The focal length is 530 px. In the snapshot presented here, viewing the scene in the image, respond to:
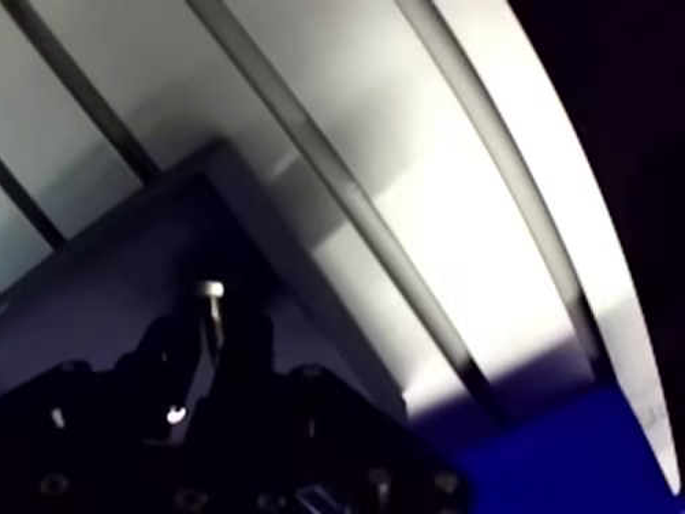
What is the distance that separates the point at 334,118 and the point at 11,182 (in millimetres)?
125

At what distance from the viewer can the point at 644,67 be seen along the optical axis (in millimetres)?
147

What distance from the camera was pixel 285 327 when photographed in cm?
18.6

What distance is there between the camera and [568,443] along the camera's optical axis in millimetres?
188

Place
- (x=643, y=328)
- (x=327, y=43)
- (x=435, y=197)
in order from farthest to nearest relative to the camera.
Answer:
(x=643, y=328), (x=435, y=197), (x=327, y=43)

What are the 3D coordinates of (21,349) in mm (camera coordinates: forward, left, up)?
(194, 139, -40)

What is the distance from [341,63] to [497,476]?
16.7 cm

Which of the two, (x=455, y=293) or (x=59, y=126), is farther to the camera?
(x=455, y=293)

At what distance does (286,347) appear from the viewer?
190mm

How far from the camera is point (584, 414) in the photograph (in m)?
0.195

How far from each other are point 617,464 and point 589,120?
124 millimetres

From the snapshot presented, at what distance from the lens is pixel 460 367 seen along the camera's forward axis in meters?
0.208

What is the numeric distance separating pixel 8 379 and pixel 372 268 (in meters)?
0.174

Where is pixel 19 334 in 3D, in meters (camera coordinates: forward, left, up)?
(0.190, 0.136, -0.032)

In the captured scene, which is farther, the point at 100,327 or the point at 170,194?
the point at 100,327

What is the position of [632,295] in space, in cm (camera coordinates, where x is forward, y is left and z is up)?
(18.3, -11.4, -1.4)

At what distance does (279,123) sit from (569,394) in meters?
0.162

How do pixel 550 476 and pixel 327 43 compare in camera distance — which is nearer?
pixel 327 43

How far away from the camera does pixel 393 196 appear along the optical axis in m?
0.167

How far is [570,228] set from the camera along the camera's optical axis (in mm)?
171

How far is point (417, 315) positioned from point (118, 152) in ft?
0.398

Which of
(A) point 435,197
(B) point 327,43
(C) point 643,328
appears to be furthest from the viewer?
(C) point 643,328

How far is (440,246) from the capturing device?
0.176m
